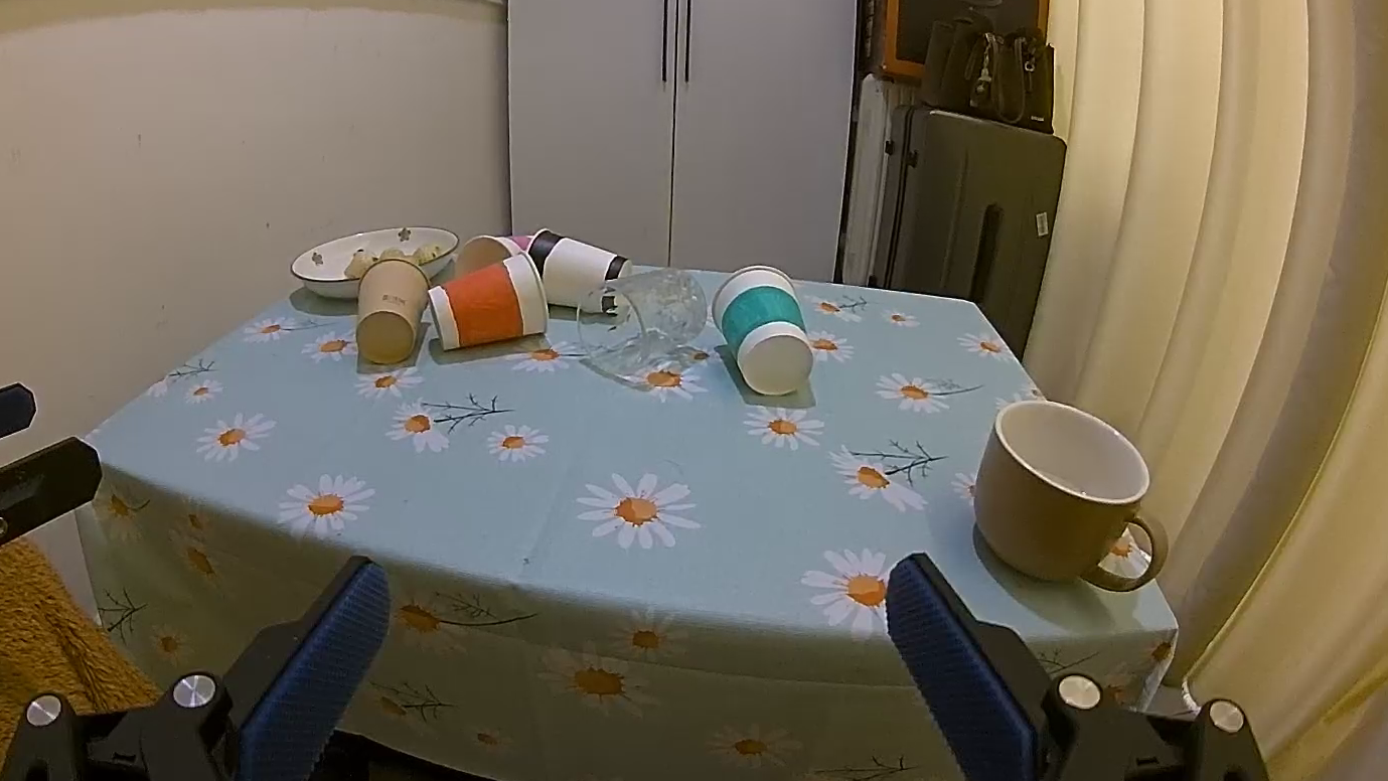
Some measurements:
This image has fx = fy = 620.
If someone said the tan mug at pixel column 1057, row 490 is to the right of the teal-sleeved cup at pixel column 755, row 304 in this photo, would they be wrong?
No

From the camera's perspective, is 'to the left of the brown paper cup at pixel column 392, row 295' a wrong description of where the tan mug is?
Yes

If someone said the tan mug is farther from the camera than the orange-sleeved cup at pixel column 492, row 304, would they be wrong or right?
Wrong

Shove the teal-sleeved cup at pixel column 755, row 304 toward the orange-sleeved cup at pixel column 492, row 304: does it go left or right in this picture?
Left

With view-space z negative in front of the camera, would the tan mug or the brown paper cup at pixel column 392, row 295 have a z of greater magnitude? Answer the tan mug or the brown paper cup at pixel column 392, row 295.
The brown paper cup

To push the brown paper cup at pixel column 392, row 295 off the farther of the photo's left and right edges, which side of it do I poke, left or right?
Left

